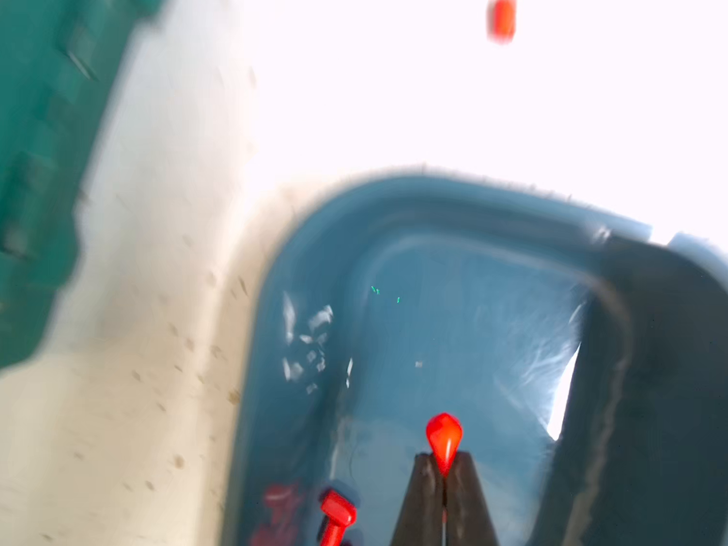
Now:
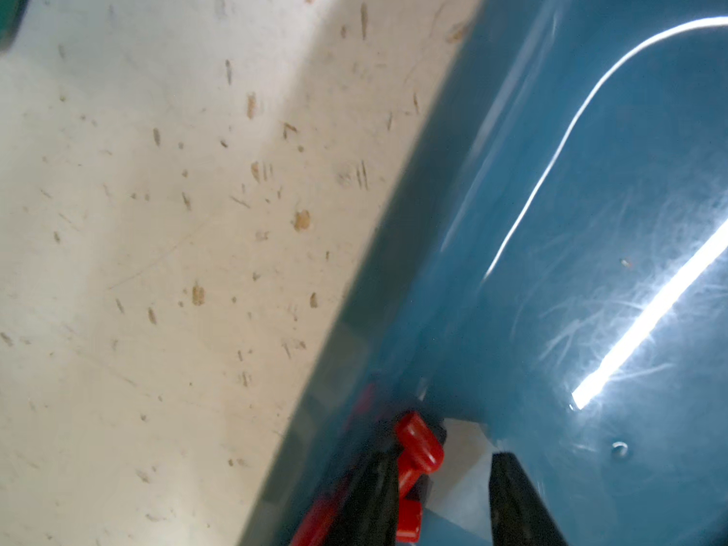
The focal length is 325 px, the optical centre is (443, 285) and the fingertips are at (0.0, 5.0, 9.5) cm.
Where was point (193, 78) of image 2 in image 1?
[152, 338]
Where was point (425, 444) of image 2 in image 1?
[343, 509]
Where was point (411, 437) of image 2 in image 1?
[329, 508]
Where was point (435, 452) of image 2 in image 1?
[351, 512]
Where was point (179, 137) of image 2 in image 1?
[150, 372]
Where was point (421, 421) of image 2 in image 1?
[336, 494]
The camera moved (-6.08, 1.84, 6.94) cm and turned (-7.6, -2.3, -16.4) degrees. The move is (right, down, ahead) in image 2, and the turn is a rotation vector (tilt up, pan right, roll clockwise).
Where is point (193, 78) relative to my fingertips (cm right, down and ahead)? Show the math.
Match in image 1: (152, 338)
Lens distortion: small, but non-square pixels can throw off triangulation
Estimated depth ≈ 9.2 cm
Right of the camera ≈ -7.1 cm
Down from the camera ≈ -5.5 cm
From the fingertips = (right, down, depth) - fingertips = (-7.1, -5.5, 9.2) - (0.0, 5.0, 9.5) = (-7.1, -10.5, -0.3) cm
If I closed now, would that point be between the fingertips? no
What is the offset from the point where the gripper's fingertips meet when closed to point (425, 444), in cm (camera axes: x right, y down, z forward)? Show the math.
Match in image 1: (343, 509)
Lens distortion: small
With the camera's turn undone = (343, 509) rotated by (7.6, 2.3, 16.4) degrees = (315, 417)
Shift in x = 315 - 425 = -110 px
Pixels from centre = 315 - 443 = -128 px
Depth = (focal length · move right - pixels from centre · move ahead) / shift = (325 · (-6.08) - (-128) · 6.94) / (-110) = (-1976 - (-888.32)) / (-110) = -1087.68 / (-110) = 9.9 cm
Right of the camera ≈ -0.5 cm
Down from the camera ≈ 4.5 cm
From the fingertips = (right, down, depth) - fingertips = (-0.5, 4.5, 9.9) - (0.0, 5.0, 9.5) = (-0.5, -0.5, 0.4) cm
If I closed now, would that point be between the fingertips? maybe
